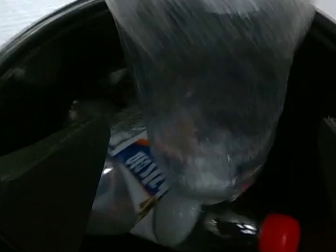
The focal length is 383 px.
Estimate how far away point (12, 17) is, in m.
0.381
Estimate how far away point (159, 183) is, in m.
0.259
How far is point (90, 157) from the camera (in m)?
0.133
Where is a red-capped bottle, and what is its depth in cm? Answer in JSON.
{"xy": [279, 236], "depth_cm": 26.3}
